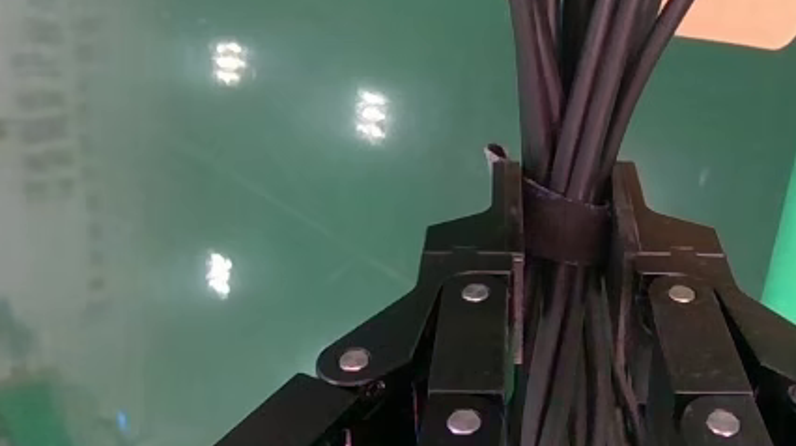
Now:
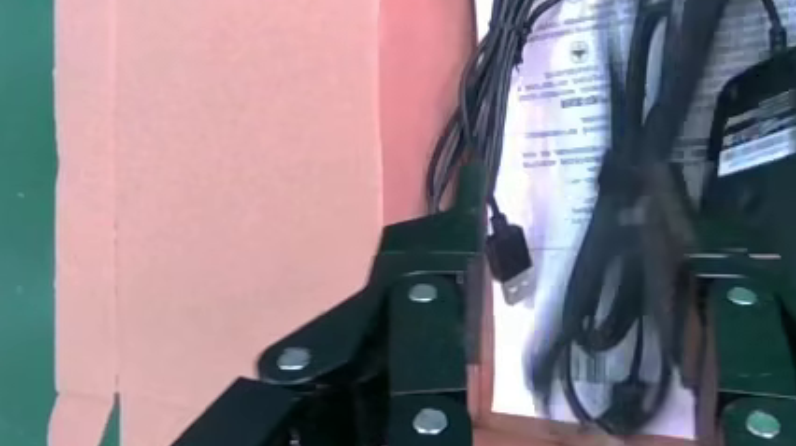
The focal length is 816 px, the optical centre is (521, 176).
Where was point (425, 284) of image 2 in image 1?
on the gripper
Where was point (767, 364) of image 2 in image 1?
on the gripper
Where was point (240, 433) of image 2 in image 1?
on the gripper
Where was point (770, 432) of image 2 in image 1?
on the gripper
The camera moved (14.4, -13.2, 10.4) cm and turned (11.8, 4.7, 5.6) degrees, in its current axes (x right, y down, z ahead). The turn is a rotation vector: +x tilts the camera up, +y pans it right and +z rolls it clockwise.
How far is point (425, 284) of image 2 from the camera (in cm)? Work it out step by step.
Same point in image 1: it moves with the camera, so can't triangulate
Estimated depth: about 12.5 cm
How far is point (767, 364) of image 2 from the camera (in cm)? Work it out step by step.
Same point in image 1: it moves with the camera, so can't triangulate
Estimated depth: about 10.6 cm
